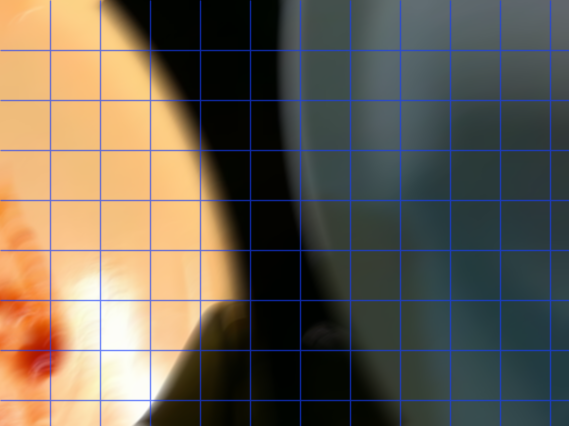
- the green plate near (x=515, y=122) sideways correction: Right 4.4 cm
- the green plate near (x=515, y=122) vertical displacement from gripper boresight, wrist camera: Up 4.5 cm
